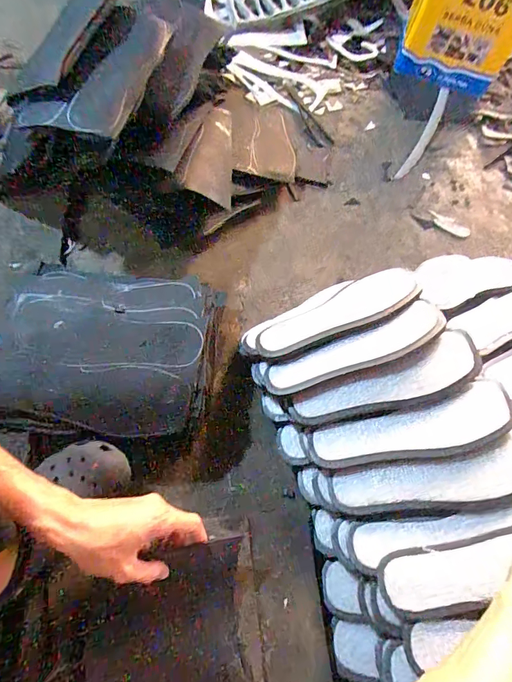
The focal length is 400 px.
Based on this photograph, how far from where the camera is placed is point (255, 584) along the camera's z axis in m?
0.478

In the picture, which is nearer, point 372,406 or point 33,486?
point 33,486

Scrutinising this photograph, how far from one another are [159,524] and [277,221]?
56.7cm

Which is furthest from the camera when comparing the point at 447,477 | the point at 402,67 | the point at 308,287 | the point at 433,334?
the point at 402,67

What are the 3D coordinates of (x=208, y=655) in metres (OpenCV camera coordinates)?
(-0.051, 0.335, 0.423)

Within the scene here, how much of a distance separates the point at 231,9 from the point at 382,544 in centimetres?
129.2

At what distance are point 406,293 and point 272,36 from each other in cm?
89.9

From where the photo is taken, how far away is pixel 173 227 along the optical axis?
2.296ft

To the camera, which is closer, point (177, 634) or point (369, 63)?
point (177, 634)

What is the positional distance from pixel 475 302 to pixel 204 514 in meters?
0.496

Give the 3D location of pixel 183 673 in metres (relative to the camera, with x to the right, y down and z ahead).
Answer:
(-0.074, 0.340, 0.406)

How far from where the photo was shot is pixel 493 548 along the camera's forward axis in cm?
42.2

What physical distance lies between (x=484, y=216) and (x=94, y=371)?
80.7 centimetres

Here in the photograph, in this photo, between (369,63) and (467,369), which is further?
(369,63)

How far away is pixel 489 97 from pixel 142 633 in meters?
1.290

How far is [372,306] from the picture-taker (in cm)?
55.2

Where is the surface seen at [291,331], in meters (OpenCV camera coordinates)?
(0.050, -0.014, 0.562)

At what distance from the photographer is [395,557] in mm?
446

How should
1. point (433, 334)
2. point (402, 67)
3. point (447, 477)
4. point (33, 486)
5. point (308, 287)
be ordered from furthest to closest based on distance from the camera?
point (402, 67) → point (308, 287) → point (433, 334) → point (447, 477) → point (33, 486)

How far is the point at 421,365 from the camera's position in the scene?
0.504 m

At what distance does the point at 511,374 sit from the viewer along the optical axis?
541 mm

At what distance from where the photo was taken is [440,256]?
29.81 inches

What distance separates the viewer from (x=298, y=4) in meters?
1.033
